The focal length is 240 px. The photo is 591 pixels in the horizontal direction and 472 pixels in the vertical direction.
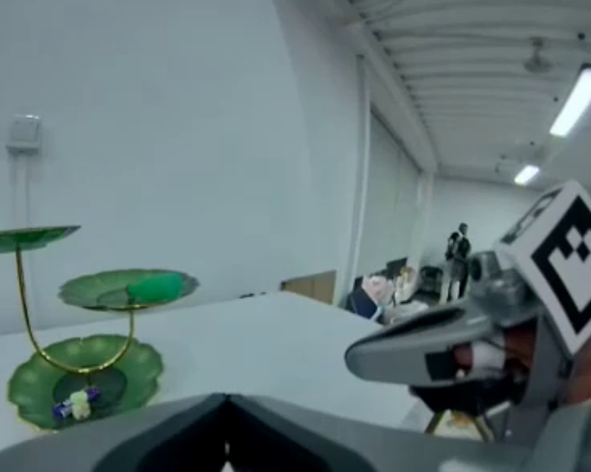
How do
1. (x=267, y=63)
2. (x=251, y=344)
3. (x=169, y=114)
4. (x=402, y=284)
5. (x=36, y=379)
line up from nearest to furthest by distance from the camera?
1. (x=36, y=379)
2. (x=251, y=344)
3. (x=169, y=114)
4. (x=267, y=63)
5. (x=402, y=284)

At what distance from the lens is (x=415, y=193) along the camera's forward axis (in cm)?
479.8

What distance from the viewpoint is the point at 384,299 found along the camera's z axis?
312.7 cm

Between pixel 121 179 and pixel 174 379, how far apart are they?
0.585 metres

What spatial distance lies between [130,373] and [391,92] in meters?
3.173

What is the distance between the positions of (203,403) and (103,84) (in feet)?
2.759

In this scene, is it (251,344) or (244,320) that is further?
(244,320)

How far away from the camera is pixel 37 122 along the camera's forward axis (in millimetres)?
368

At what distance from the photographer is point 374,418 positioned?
33.4 cm

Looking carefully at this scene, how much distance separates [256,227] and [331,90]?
112.6 centimetres

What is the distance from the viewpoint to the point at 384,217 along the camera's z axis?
3.406m

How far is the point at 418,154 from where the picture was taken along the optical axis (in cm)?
437.3

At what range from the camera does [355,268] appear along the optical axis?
2.041 m

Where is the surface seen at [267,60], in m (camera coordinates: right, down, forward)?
(-0.083, -0.841, 1.070)

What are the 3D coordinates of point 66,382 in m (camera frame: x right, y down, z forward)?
(-0.345, 0.227, 0.220)

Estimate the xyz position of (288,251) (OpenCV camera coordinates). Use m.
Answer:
(-0.036, 0.079, 1.300)

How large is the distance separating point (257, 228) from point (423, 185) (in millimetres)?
4872

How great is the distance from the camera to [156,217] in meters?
0.692

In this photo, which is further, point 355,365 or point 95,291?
point 95,291

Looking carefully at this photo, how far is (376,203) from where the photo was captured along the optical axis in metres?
3.082

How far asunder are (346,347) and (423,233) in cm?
511.6

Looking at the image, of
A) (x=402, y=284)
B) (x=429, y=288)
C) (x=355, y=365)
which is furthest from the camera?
(x=429, y=288)

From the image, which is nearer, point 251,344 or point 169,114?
point 251,344
